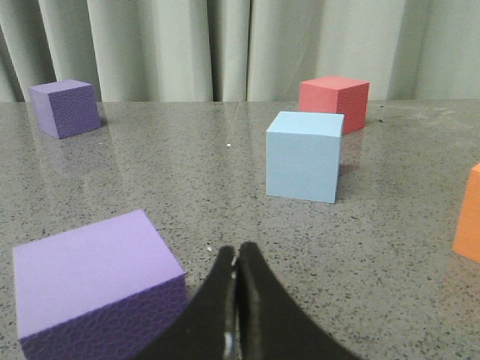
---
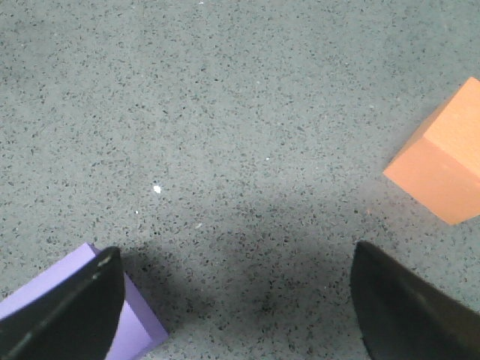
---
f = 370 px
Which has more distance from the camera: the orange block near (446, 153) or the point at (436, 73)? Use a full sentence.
For the point at (436, 73) versus the orange block near (446, 153), the deeper object is the point at (436, 73).
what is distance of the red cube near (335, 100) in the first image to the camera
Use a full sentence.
The distance from the camera to the red cube near (335, 100) in the first image is 0.437 m.
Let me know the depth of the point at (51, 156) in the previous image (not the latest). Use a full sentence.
The estimated depth of the point at (51, 156) in the previous image (not the latest) from the camera is 0.425 m.
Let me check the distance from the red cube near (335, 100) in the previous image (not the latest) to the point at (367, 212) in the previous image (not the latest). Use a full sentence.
A string stretched from the red cube near (335, 100) in the previous image (not the latest) to the point at (367, 212) in the previous image (not the latest) would measure 0.181 m.
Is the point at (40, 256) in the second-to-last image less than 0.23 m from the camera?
yes
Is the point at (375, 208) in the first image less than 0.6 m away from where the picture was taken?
yes
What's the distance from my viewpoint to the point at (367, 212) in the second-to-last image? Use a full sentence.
The point at (367, 212) in the second-to-last image lies at roughly 0.300 m from the camera.
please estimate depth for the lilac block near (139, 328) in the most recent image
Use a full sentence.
The estimated depth of the lilac block near (139, 328) in the most recent image from the camera is 0.174 m.
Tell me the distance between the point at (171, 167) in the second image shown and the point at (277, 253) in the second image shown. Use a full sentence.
The point at (171, 167) in the second image shown and the point at (277, 253) in the second image shown are 0.097 m apart.
